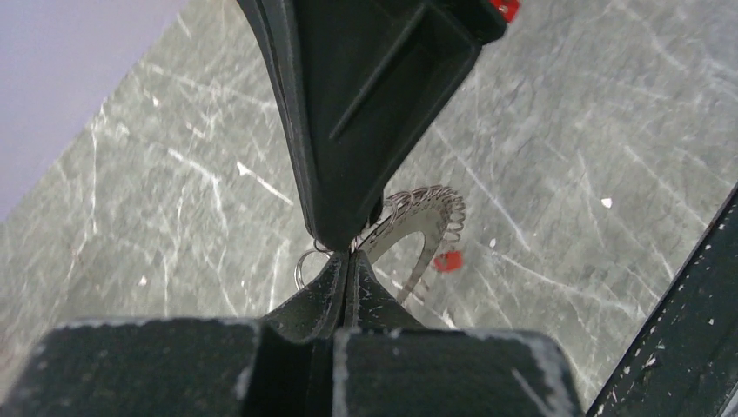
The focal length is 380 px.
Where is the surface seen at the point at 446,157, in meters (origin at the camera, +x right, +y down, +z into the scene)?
(0.080, -0.055, 0.389)

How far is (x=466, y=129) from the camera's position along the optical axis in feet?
1.285

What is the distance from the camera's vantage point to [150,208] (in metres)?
0.472

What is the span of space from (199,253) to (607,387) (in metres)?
0.421

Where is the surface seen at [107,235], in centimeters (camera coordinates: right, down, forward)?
(-33.6, 3.2, 47.9)

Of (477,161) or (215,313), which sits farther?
(215,313)

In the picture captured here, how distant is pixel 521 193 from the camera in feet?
1.175

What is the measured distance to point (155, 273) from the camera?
442 millimetres

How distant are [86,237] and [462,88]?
0.507m

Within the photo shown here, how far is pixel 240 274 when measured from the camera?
16.20 inches

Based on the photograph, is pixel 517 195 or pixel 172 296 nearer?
pixel 517 195

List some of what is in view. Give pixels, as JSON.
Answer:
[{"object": "keyring", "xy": [428, 219]}]

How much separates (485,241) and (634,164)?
150 millimetres

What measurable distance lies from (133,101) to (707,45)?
688 millimetres

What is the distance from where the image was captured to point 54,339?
1.30 inches

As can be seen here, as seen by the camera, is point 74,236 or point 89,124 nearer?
point 74,236

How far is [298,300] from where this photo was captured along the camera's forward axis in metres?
0.092

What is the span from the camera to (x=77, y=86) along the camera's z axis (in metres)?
0.525
